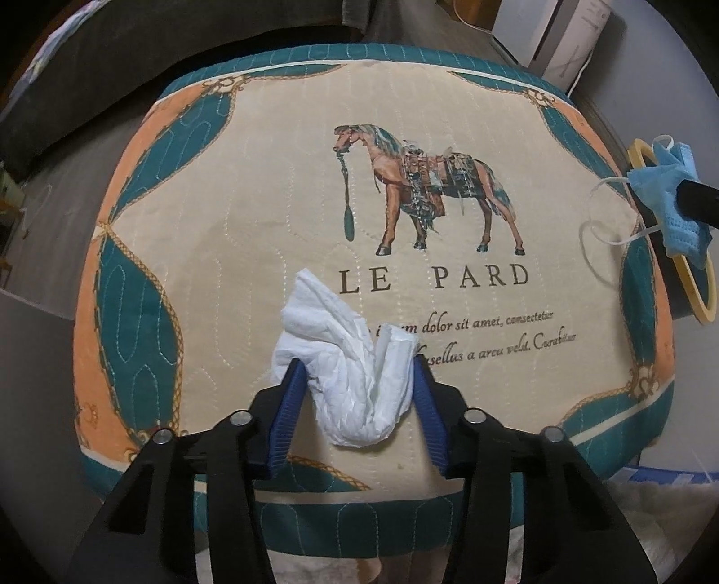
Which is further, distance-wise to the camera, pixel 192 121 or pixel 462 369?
pixel 192 121

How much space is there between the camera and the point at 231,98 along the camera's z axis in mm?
178

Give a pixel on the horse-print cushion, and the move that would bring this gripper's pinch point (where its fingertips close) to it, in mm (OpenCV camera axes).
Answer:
(270,202), offset (-53, -91, 21)

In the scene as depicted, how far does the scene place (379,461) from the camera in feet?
0.370

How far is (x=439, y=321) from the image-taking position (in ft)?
0.445

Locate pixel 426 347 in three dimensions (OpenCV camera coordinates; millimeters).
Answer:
(33, 25, 132)

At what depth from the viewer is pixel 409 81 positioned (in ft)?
0.622

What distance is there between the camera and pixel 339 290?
0.455ft

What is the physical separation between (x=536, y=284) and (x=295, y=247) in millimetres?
143

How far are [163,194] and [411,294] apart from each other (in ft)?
0.595

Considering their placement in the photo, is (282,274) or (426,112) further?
(426,112)

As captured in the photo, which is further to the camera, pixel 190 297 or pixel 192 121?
pixel 192 121

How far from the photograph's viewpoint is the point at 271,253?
143 mm

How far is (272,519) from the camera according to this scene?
0.328 ft

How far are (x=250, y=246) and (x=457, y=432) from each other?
13.3 centimetres

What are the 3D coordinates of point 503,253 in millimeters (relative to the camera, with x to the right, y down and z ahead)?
(86, -26, 149)

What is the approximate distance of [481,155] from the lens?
17.1 cm

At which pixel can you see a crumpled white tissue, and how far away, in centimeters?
(355,360), 11.6 centimeters

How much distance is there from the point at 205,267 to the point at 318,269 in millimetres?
66
